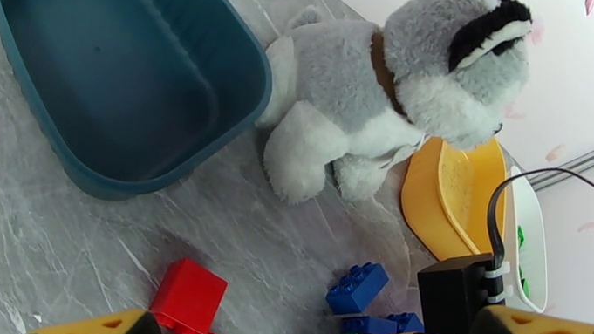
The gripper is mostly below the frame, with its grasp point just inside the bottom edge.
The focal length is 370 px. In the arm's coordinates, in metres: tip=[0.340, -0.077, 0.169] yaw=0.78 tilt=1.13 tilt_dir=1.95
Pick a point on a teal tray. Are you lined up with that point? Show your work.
Teal tray: at (111, 54)
Spot straight below the gripper: (171, 325)
Error right in the image ≈ -0.077 m
Error up in the image ≈ 0.181 m
Image right, in the arm's axes = (cos(yaw), sin(yaw)) = (cos(0.78), sin(0.78)) = (0.711, 0.703)
Image up, in the arm's axes = (-sin(yaw), cos(yaw)) = (-0.703, 0.711)
Move = error right * image right + error up * image up = -0.077 * (0.711, 0.703) + 0.181 * (-0.703, 0.711) = (-0.182, 0.075) m
Target = tip + move = (0.340, -0.077) + (-0.182, 0.075) = (0.158, -0.002) m
Length of the move = sqrt((-0.182)^2 + 0.075^2) = 0.197 m
Lined up (within 0.02 m)? 0.197 >= 0.02, so no
